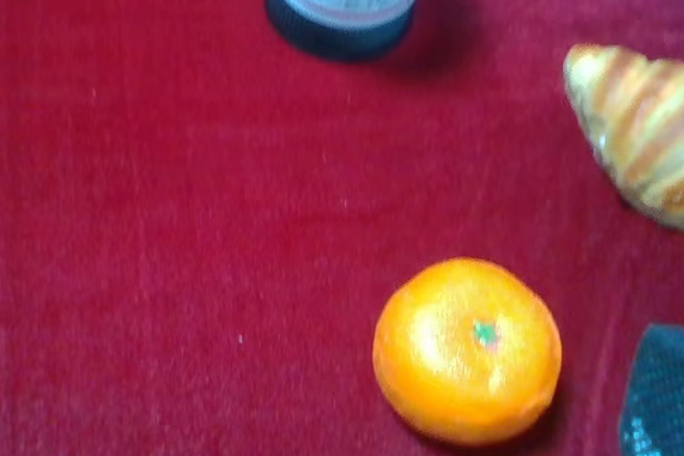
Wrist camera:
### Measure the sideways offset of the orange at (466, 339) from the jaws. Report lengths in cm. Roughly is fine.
8 centimeters to the right

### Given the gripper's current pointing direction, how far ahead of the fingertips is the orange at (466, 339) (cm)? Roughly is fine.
17 centimeters

